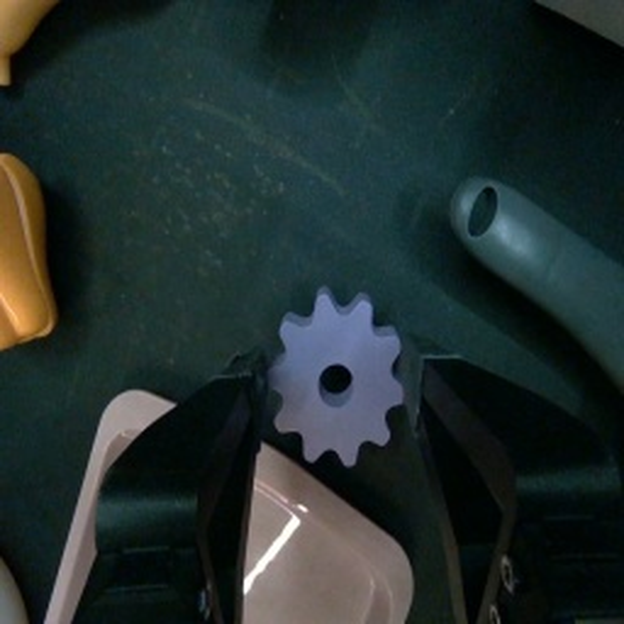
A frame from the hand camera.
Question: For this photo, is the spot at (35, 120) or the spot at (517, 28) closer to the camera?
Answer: The spot at (517, 28)

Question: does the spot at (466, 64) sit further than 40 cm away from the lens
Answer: No

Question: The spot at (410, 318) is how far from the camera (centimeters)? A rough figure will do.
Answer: Approximately 16 cm

